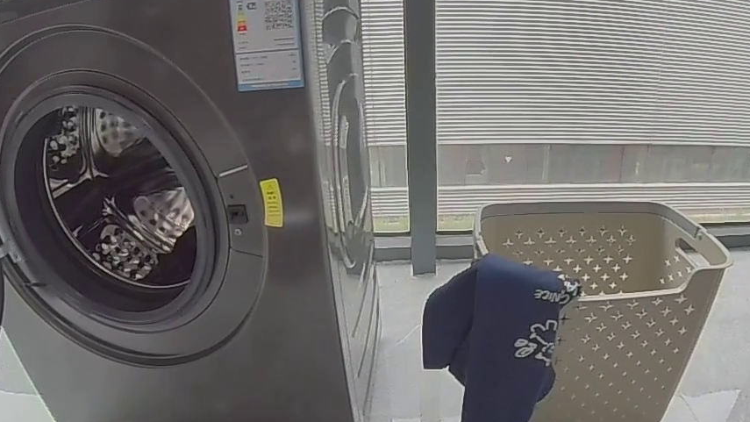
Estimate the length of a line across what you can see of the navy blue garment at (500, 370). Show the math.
True size: about 19.4 cm
Endpoints: (423, 349), (552, 385)
Size in the image = sqrt((552 - 423)^2 + (385 - 349)^2) = 134 px
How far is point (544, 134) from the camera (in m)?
1.252
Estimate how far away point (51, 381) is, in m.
0.609
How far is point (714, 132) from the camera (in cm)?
126.9
